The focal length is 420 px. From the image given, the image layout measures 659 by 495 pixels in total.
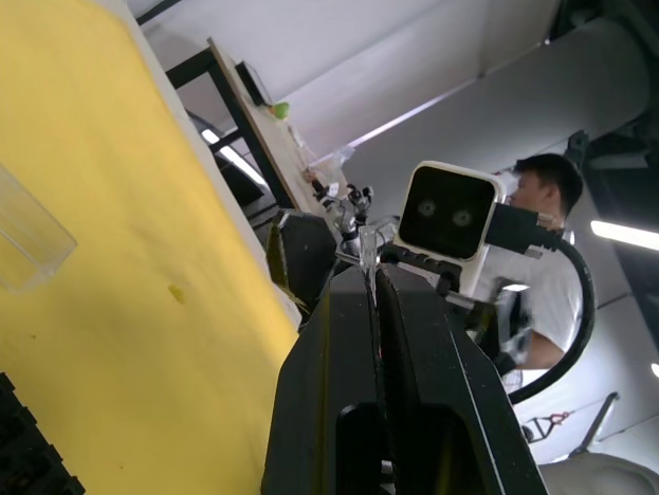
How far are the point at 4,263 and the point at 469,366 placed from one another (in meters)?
0.228

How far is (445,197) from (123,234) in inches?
9.75

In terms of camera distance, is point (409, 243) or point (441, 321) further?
point (409, 243)

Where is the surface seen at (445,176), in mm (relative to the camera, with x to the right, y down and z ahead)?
(60, -37, 212)

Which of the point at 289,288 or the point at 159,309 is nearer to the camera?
the point at 289,288

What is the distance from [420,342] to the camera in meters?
0.066

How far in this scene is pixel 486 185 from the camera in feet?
0.671

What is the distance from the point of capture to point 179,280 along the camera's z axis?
1.212 ft

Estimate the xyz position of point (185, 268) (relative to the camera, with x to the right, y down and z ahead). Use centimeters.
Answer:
(-13.7, 2.0, 39.5)

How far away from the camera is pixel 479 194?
20.6cm

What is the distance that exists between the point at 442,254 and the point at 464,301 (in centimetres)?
2.9

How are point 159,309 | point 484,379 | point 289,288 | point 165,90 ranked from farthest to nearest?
point 165,90
point 159,309
point 289,288
point 484,379

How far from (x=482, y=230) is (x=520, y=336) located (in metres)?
0.054

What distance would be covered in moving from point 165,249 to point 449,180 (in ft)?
0.888

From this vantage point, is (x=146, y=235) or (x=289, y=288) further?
(x=146, y=235)

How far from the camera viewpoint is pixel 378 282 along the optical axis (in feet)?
0.295

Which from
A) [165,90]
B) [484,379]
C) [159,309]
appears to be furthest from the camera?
[165,90]

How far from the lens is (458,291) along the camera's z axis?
203 mm

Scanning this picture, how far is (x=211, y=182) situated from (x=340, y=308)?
0.599m

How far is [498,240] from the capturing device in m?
0.206

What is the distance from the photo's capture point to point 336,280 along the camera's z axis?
8.1 cm

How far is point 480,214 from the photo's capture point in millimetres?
206

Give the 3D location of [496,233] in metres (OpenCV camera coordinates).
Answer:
(0.083, -0.007, 0.207)
